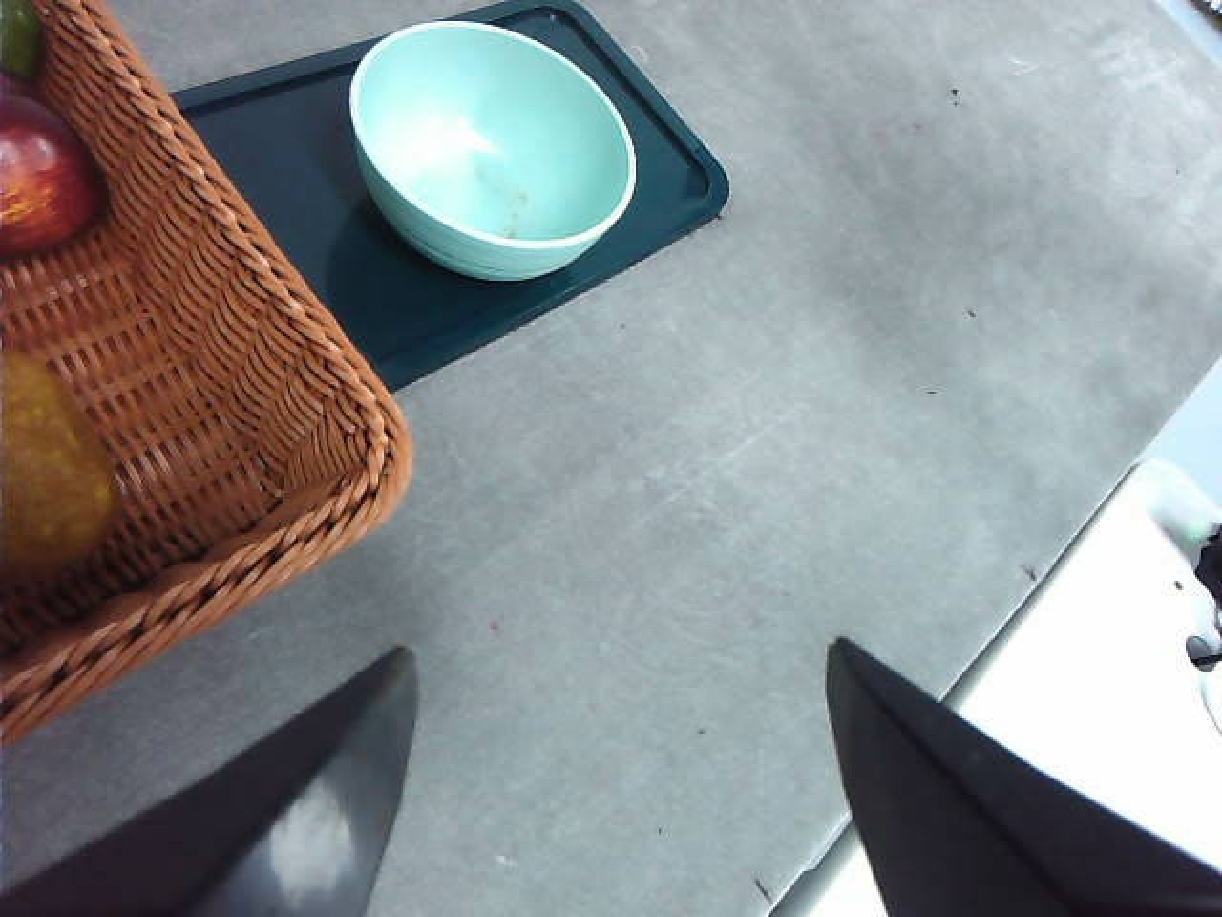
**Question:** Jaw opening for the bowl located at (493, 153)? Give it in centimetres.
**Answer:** 12.0

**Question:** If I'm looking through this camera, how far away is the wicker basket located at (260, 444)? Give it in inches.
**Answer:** 12.5

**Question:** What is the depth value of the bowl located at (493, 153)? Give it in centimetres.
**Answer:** 42.4

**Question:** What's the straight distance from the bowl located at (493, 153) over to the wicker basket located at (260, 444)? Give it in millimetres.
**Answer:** 192

